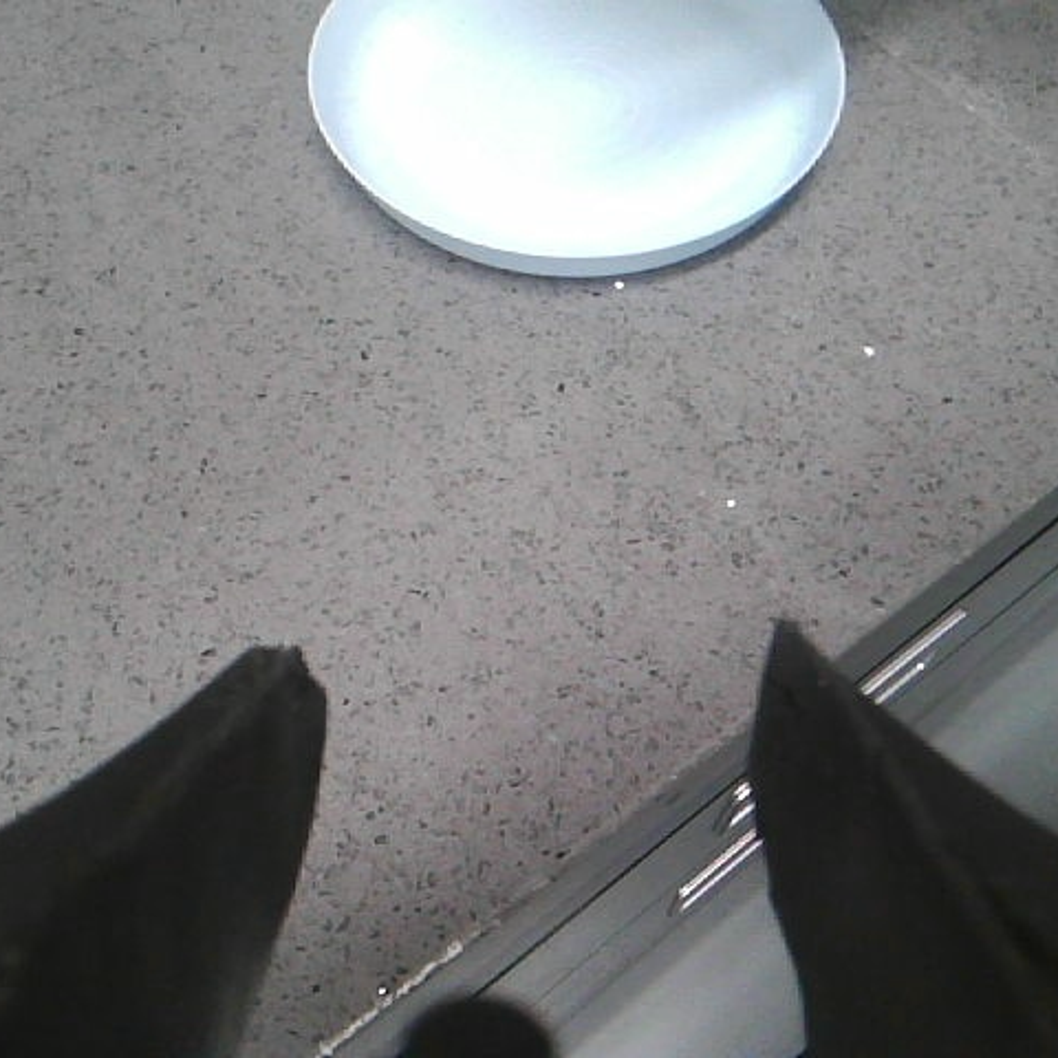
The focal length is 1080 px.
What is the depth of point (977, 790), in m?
0.088
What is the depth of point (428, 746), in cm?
27.0
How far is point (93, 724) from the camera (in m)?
0.274
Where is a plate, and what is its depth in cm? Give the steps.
Pixel: (547, 137)
Endpoints: (325, 138), (829, 138)
Size in the image = 829 - 325 = 504 px
Physical size: about 16.6 cm
Depth = focal length * physical size / size in the image = 1080 * 16.6 / 504 = 35.6 cm
